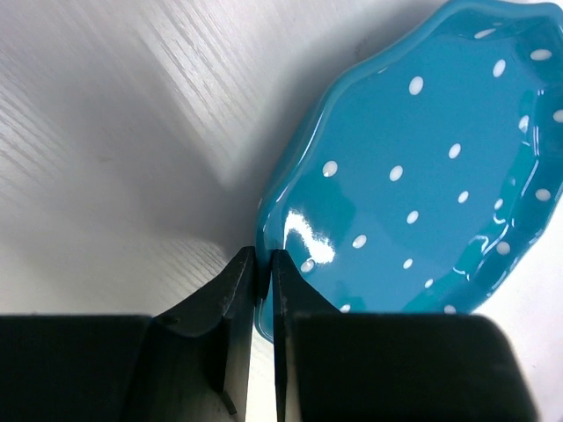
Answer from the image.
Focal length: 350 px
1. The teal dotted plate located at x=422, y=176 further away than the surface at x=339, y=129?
Yes.
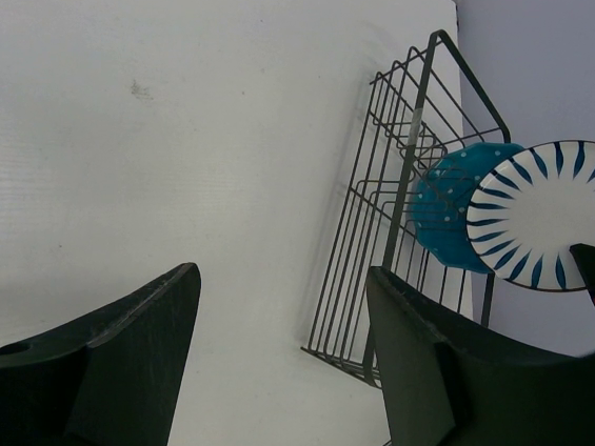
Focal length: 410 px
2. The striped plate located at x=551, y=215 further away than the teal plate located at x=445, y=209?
No.
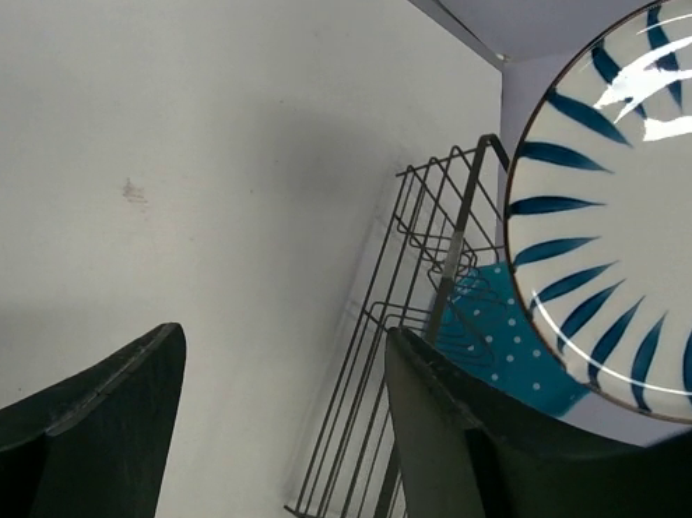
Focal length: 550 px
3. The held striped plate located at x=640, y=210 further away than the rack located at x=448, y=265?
No.
